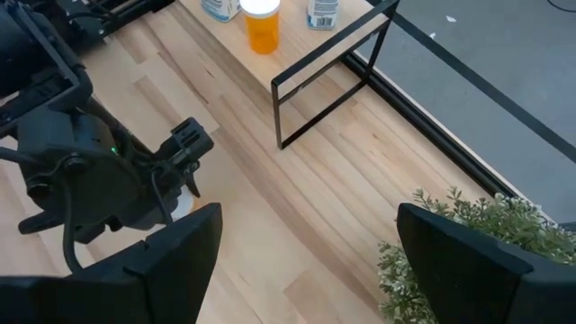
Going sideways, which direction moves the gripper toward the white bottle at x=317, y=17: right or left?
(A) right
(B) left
(A) right

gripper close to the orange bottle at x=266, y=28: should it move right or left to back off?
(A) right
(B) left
(A) right

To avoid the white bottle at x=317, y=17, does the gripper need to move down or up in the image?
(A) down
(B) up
(A) down

